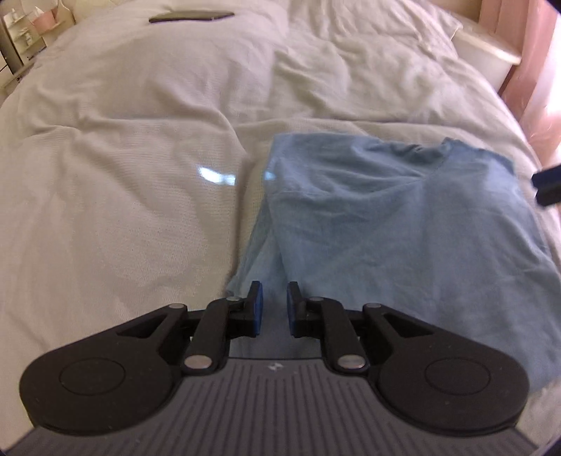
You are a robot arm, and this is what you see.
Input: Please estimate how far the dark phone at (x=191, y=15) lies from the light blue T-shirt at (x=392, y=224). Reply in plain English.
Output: roughly 47.7 cm
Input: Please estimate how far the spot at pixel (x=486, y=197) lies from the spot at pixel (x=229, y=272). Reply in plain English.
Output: roughly 21.9 cm
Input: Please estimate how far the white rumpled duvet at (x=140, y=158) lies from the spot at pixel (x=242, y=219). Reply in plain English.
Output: roughly 14.4 cm
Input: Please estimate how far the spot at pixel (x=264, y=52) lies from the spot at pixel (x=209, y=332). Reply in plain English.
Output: roughly 36.6 cm
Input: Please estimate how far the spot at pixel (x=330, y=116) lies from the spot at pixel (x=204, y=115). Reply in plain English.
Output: roughly 14.1 cm
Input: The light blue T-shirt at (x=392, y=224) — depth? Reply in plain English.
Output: Approximately 17.5 cm.
